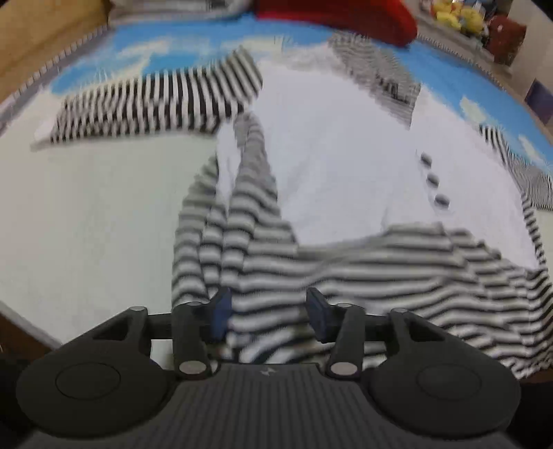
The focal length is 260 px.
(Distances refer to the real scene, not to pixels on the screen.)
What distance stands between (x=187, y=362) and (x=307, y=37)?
75.2 centimetres

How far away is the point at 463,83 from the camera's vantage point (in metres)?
0.610

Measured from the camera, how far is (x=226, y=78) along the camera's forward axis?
1.101ft

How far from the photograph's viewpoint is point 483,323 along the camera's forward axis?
17.5 centimetres

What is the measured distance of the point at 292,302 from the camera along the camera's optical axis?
0.185 meters

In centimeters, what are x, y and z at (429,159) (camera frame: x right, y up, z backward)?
(22.5, 10.4, -30.8)

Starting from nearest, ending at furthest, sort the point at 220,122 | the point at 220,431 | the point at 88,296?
the point at 220,431 → the point at 88,296 → the point at 220,122

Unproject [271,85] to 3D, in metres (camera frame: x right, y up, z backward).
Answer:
(0.000, 0.222, -0.346)

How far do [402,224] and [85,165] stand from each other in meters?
0.370

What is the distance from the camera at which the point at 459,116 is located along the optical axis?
0.437m

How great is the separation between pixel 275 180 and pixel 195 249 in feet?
0.353

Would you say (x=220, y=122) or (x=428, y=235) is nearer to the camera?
(x=428, y=235)

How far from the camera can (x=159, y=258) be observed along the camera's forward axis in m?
0.208

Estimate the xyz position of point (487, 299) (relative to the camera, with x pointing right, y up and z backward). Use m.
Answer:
(0.224, -0.070, -0.191)

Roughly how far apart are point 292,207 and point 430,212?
0.155 meters

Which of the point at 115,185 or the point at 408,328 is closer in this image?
the point at 408,328

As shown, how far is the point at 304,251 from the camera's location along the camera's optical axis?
8.44 inches

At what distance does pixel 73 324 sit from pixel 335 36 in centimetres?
75.9

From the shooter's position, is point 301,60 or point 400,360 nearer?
point 400,360

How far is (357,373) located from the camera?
0.188 ft

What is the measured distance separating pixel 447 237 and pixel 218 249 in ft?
0.747

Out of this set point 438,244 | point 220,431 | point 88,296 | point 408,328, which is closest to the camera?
point 220,431

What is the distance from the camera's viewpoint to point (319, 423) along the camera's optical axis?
4.2 centimetres
